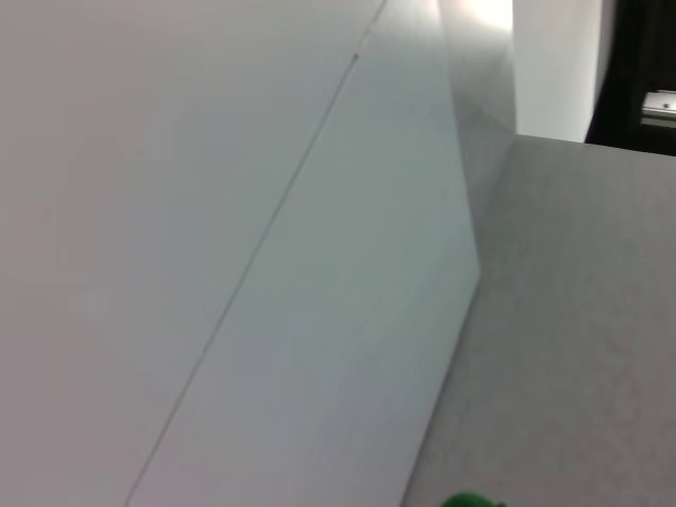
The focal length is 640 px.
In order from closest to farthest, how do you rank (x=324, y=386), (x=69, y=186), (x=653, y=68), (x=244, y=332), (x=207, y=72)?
1. (x=69, y=186)
2. (x=207, y=72)
3. (x=244, y=332)
4. (x=324, y=386)
5. (x=653, y=68)

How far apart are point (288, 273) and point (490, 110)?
843 millimetres

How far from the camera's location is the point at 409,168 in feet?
2.681

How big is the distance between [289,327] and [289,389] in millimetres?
69

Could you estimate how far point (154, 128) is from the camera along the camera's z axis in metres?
0.403

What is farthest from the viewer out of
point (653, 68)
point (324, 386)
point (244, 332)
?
point (653, 68)

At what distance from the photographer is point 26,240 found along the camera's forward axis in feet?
1.104

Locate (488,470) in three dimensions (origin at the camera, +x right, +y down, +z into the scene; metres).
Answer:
(0.279, 0.380, 1.148)

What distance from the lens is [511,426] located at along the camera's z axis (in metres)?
1.173

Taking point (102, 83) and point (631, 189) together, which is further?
point (631, 189)

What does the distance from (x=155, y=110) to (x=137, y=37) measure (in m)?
0.044

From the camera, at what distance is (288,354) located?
61.9 cm

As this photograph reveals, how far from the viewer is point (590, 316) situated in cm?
123.0

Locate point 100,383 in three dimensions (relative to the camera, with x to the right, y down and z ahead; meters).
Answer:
(-0.142, 0.079, 0.402)

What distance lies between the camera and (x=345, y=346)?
0.746 metres

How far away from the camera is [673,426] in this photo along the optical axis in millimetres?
1099

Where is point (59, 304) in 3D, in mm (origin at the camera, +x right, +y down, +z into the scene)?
(-152, 27, 363)

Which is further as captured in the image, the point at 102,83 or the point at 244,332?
the point at 244,332

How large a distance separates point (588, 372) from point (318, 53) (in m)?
0.876

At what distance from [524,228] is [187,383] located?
103.0 cm

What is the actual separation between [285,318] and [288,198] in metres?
0.116

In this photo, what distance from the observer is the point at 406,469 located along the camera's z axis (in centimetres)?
110.3
